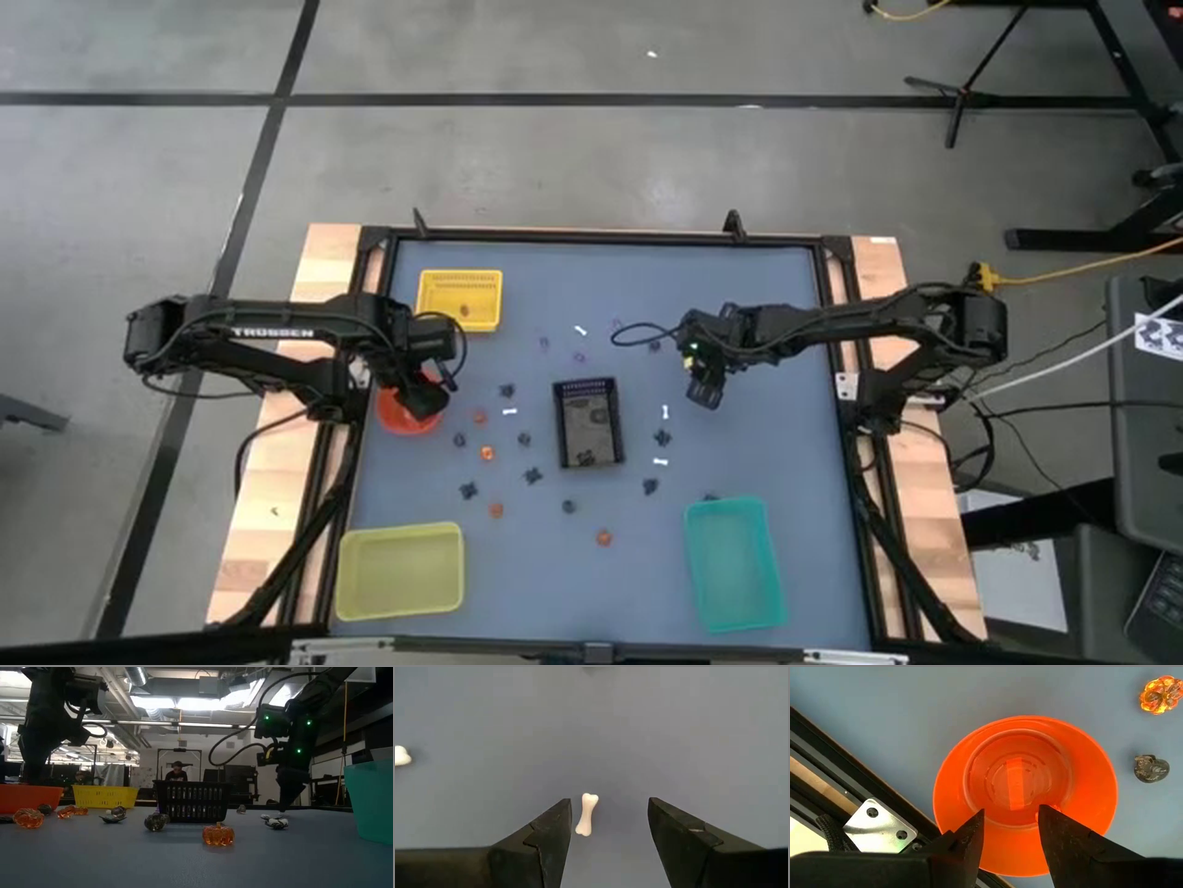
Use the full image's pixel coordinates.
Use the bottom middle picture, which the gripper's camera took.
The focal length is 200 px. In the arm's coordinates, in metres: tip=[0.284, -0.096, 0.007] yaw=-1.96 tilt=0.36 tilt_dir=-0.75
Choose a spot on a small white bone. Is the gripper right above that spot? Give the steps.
Small white bone: at (586, 814)
Where the gripper would land: (604, 807)
Offset right in the picture ≈ -0.011 m
Offset up in the picture ≈ -0.003 m
Picture right, in the arm's axes = (cos(yaw), sin(yaw)) = (cos(-1.96), sin(-1.96)) = (-0.379, -0.925)
Picture up, in the arm's axes = (-sin(yaw), cos(yaw)) = (0.925, -0.379)
Move = offset right × picture right + offset up × picture up = -0.011 × (-0.379, -0.925) + (-0.003) × (0.925, -0.379) = (0.001, 0.011) m
Target = tip + move = (0.284, -0.096) + (0.001, 0.011) = (0.285, -0.085) m
Distance to move = √(0.001² + 0.011²) = 0.011 m
Lined up (within 0.02 m)? 0.011 < 0.02, so yes
